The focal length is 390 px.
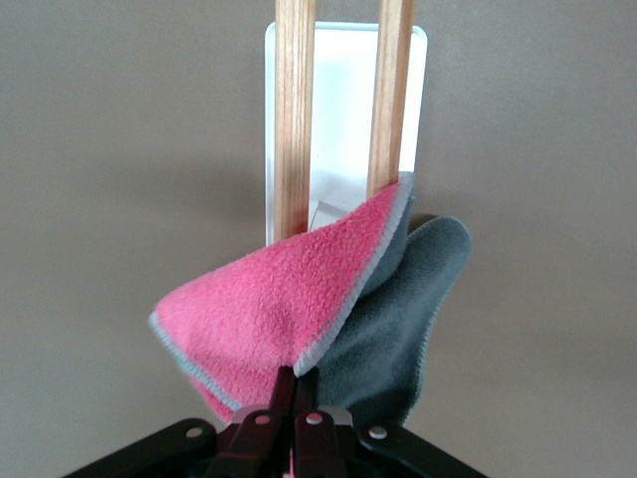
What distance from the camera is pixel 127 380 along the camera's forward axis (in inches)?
14.08

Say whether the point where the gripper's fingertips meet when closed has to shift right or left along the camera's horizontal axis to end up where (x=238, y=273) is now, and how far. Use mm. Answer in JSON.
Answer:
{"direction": "left", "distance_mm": 25}

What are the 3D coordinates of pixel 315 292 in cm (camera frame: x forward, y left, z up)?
(15.4, 0.3, -2.0)

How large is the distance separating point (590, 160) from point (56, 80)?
388mm

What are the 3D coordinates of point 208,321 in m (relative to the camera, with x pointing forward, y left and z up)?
(0.163, 0.048, -0.033)

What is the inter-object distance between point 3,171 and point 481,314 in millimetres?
397

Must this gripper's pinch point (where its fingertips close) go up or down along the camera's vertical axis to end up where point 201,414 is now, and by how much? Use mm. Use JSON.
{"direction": "down", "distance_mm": 101}

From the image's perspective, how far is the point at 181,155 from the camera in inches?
11.34

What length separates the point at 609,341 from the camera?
316 millimetres

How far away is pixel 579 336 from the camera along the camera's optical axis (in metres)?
0.32

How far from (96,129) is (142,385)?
0.755 ft

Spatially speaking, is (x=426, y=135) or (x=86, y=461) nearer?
(x=426, y=135)

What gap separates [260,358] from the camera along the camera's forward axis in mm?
157

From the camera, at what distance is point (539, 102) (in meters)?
0.26

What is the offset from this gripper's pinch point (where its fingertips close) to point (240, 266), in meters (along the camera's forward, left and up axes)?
(0.004, 0.025, 0.052)

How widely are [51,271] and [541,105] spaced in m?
0.40

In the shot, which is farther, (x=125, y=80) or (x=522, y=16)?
(x=125, y=80)

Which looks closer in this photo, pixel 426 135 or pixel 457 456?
pixel 426 135

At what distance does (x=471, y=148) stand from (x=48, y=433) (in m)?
0.47

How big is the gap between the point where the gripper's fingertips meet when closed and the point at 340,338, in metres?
0.03

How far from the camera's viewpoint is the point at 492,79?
259 mm

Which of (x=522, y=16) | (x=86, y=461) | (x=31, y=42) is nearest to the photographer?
(x=522, y=16)

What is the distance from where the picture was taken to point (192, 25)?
259 mm

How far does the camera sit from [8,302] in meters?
0.34

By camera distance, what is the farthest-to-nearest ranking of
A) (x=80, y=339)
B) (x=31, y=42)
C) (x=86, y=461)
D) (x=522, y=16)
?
(x=86, y=461) → (x=80, y=339) → (x=31, y=42) → (x=522, y=16)

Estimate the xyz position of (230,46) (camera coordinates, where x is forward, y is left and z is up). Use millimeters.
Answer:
(262, 62, 135)

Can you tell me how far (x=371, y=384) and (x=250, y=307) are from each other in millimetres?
73
